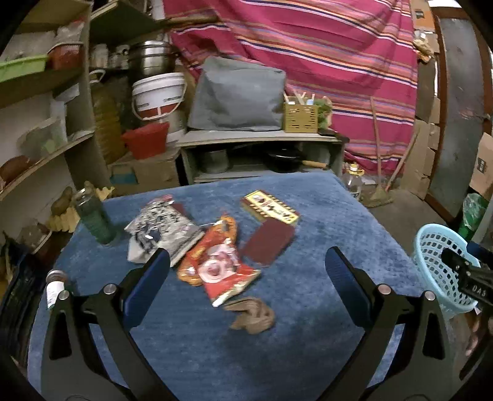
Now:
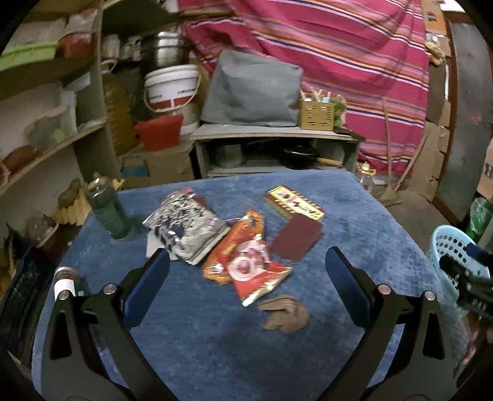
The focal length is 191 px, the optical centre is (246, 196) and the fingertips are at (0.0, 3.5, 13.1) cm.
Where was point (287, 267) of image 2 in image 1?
[255, 270]
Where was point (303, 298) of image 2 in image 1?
[272, 300]
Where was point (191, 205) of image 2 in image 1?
[168, 211]
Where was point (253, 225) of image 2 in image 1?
[227, 229]
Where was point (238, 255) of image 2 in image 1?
[208, 259]
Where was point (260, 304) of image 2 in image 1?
[227, 305]
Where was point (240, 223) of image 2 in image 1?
[214, 228]
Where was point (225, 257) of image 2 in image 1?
[195, 260]
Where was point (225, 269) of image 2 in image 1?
[196, 272]
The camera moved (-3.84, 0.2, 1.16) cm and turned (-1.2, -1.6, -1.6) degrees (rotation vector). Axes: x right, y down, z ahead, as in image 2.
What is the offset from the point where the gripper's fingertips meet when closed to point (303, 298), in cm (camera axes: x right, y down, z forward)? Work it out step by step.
Match in image 1: (272, 300)
Lens distortion: too large to triangulate
Depth by eye ≈ 22.1 cm
Right of the camera ≈ 7.6 cm
Down from the camera ≈ 13.5 cm
From the fingertips = (right, down, depth) - fingertips = (7.6, 13.5, 22.1) - (0.0, 3.5, 13.1) = (7.6, 10.0, 9.0) cm
Between the fingers? no
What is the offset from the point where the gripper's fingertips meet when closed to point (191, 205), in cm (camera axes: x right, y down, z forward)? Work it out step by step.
Match in image 1: (168, 211)
Lens distortion: too large to triangulate
Depth by eye ≈ 31.3 cm
Right of the camera ≈ -9.2 cm
Down from the camera ≈ 1.4 cm
From the fingertips = (right, down, depth) - fingertips = (-9.2, 1.4, 31.3) - (0.0, 3.5, 13.1) = (-9.2, -2.1, 18.2) cm
Between the fingers? no
